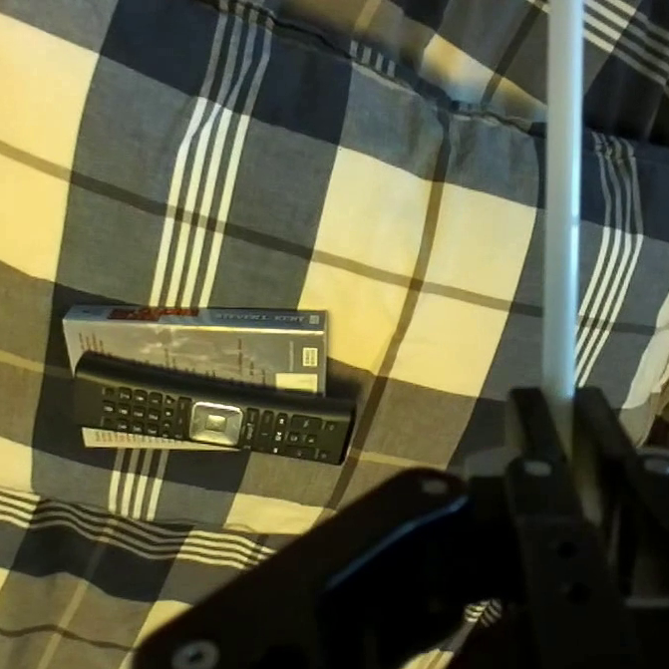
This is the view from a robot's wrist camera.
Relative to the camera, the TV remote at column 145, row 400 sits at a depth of 486 mm.
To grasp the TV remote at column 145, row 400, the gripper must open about 45 mm.
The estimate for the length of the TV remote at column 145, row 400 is 185 mm.
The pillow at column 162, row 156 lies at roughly 458 mm from the camera.
